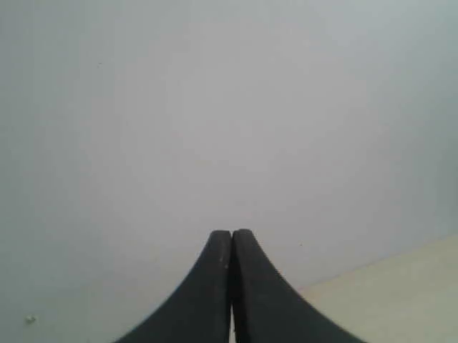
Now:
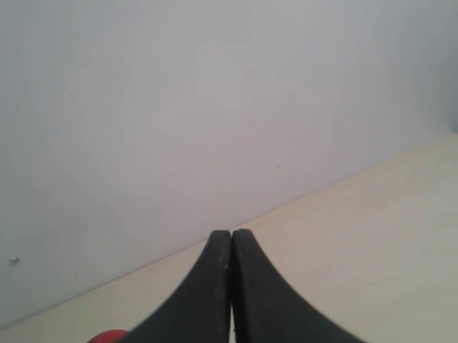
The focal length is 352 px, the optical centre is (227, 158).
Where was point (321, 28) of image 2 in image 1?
[348, 117]
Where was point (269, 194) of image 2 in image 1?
[289, 272]
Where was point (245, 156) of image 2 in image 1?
[268, 230]
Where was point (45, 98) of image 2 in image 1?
[86, 161]
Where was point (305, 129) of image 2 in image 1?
[328, 209]
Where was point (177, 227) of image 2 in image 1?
hidden
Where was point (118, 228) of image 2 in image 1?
[134, 293]
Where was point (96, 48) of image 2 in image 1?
[139, 120]
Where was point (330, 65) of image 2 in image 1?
[355, 150]
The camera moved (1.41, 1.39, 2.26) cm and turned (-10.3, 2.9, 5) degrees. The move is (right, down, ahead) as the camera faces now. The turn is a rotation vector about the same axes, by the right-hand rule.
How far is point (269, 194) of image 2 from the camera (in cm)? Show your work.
Same point in image 1: (289, 272)
Lens distortion: small
With the camera's turn undone = (289, 272) rotated by (10.3, -2.9, -5) degrees = (275, 200)
Disparity in x = 275 − 269 = 6 px, too small to triangulate
Depth ≈ 67.6 cm
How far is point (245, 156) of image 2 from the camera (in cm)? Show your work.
Same point in image 1: (268, 230)
Lens distortion: small
With the camera's turn undone = (268, 230) rotated by (10.3, -2.9, -5) degrees = (253, 163)
Disparity in x = 253 − 245 = 8 px, too small to triangulate
Depth ≈ 63.9 cm
